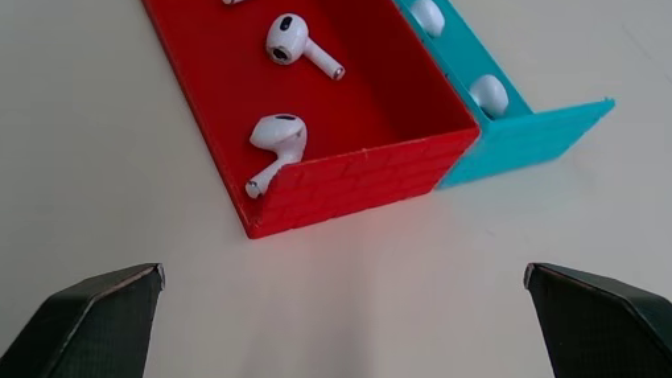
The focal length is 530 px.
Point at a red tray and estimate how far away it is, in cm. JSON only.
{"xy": [392, 127], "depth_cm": 24.5}
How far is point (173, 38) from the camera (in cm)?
23.1
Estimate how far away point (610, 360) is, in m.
0.075
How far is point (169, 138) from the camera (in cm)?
20.3
